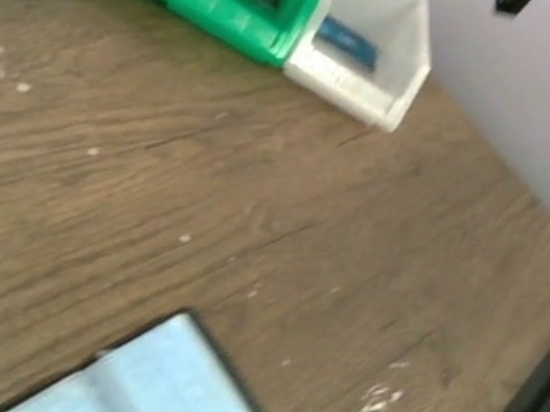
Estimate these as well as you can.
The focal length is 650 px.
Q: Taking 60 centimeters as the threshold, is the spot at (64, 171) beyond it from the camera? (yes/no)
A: No.
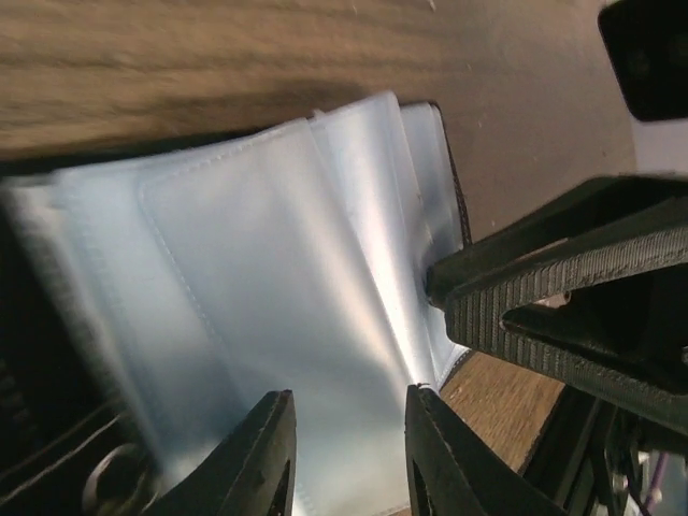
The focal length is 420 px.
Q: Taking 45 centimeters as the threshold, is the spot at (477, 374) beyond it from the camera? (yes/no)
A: No.
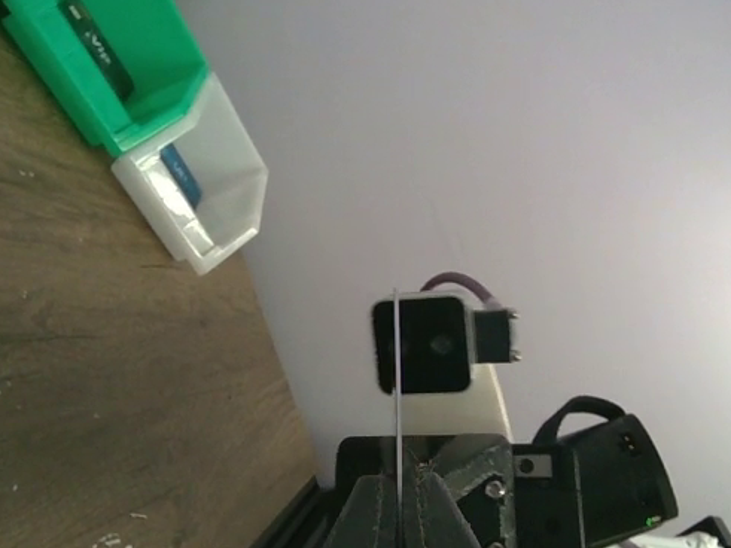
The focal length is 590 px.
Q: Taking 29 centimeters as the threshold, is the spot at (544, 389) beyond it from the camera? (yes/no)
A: Yes.
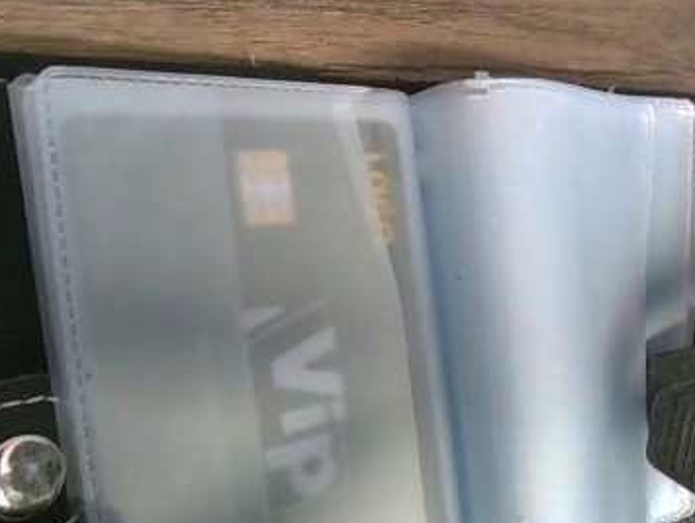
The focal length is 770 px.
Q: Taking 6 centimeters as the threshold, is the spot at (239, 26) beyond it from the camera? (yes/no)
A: Yes.
